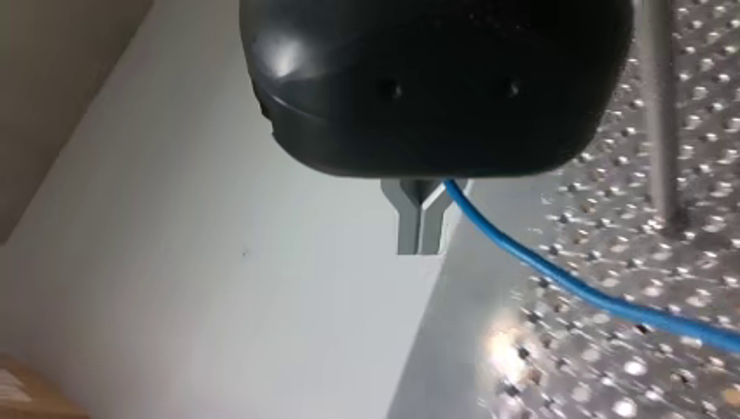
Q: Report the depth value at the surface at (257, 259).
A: 1.34 meters
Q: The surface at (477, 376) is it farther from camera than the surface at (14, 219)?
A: nope
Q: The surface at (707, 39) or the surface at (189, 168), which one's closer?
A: the surface at (707, 39)
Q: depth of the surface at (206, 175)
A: 1.58 meters
